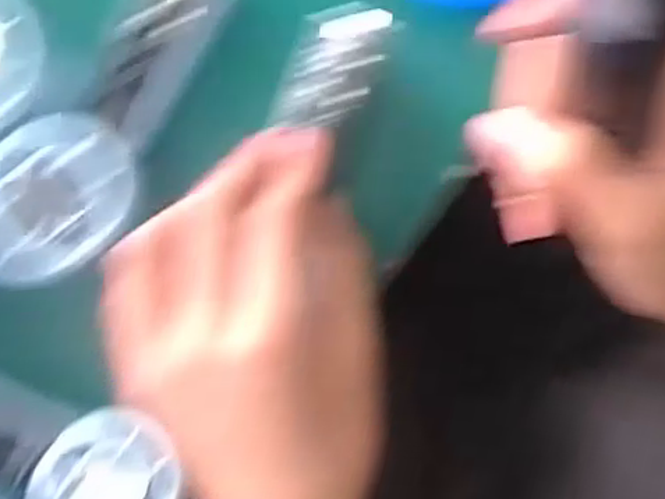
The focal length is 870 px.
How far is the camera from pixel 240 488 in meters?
0.352

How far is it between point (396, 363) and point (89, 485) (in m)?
0.194

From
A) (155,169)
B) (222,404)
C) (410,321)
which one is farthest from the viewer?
(410,321)

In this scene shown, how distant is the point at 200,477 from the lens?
35.8 cm

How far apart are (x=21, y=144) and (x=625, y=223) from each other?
0.236 m

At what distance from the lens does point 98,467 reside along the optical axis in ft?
1.201

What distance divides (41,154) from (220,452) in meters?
0.138

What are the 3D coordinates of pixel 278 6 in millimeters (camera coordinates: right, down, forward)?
(-23, -105, 384)

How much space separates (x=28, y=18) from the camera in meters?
0.365

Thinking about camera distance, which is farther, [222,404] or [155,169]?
[155,169]

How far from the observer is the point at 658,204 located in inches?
11.27

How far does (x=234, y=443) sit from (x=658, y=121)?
0.195 meters

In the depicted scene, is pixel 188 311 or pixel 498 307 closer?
pixel 188 311

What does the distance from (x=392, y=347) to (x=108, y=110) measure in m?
0.212

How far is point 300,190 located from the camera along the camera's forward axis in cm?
34.8

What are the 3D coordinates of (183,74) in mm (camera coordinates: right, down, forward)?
(-62, -74, 378)

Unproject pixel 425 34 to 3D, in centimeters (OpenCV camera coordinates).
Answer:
(4.1, -9.3, 37.7)

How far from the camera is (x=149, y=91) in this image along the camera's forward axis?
38.1 centimetres

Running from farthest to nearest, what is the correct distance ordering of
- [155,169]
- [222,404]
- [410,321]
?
[410,321], [155,169], [222,404]

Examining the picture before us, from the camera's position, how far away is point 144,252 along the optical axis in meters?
0.340

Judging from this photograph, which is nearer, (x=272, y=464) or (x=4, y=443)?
(x=272, y=464)

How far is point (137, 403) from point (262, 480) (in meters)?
0.058

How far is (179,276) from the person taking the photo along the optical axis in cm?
33.2
